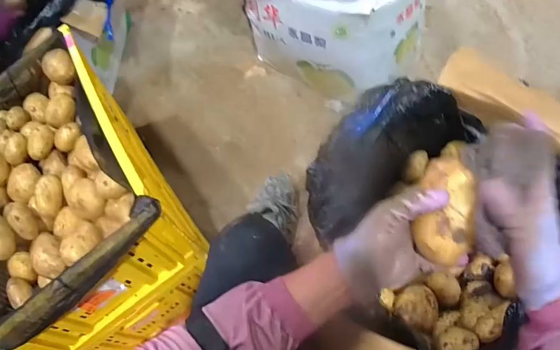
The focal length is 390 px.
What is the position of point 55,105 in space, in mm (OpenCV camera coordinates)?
(-506, -134, 737)

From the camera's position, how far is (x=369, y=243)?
342 millimetres

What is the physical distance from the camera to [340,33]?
0.825 m

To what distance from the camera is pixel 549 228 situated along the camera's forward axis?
0.884 feet

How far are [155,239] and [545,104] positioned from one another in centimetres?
72.8

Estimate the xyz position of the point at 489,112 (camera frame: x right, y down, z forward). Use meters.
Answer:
(0.373, -0.107, 0.606)

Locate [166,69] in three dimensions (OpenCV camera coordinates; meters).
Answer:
(-0.401, -0.350, 1.253)

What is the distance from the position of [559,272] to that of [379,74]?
759 mm

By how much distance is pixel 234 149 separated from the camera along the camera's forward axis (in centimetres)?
109.0

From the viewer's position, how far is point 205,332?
34.5 centimetres

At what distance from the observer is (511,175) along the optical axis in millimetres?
290

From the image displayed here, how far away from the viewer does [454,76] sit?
63.6 centimetres

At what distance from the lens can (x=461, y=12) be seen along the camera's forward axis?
1214mm

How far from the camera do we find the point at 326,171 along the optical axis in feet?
2.000
